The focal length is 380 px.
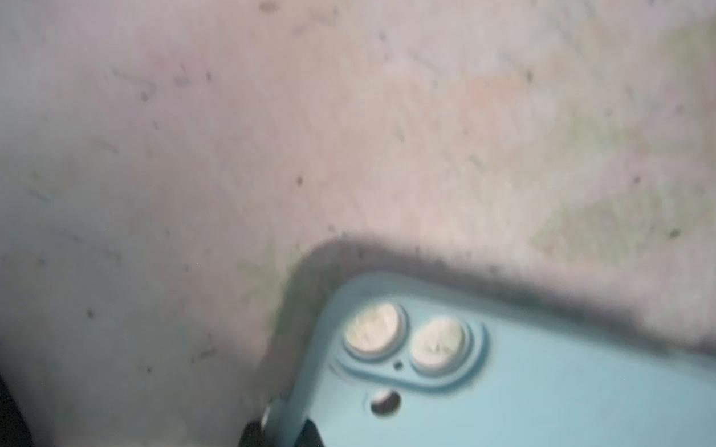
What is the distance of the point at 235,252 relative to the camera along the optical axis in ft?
0.259

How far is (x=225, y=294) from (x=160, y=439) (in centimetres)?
3.8

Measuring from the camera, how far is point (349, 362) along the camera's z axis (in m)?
0.093

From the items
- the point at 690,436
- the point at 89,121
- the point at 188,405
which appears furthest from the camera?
the point at 690,436

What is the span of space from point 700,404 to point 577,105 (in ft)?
0.301

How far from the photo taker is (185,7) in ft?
0.210

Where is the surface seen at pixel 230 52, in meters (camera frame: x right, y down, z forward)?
(-0.024, -0.030, 0.068)

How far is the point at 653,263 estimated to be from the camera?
113 mm

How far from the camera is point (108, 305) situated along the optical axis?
7.3cm

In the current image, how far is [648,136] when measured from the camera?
10.1 centimetres

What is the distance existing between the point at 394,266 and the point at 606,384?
69 mm

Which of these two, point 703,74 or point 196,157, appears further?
point 703,74

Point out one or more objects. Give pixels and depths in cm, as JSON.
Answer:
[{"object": "pale case", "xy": [544, 440], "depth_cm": 11.8}]

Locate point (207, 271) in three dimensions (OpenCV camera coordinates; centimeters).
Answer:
(-3.3, 1.0, 7.8)

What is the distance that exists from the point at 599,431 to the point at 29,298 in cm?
14.8

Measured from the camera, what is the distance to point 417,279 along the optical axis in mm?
93

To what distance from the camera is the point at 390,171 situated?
0.084 metres

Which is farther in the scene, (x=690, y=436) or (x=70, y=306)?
(x=690, y=436)
